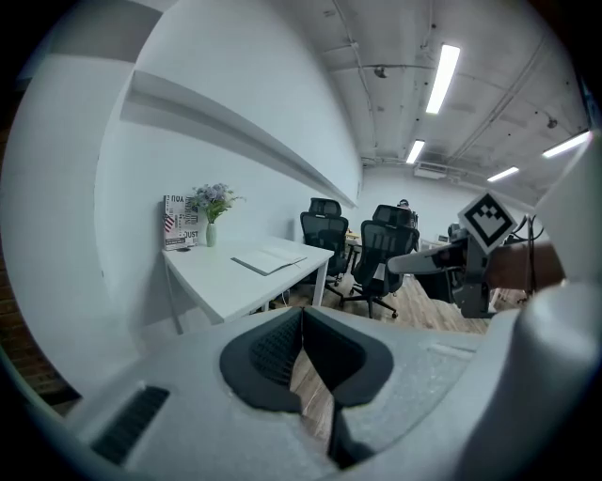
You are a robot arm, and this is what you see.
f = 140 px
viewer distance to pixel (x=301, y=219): 155 cm
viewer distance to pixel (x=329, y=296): 172 cm
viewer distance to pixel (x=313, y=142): 133 cm
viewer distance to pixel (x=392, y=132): 271 cm
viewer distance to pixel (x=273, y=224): 127 cm
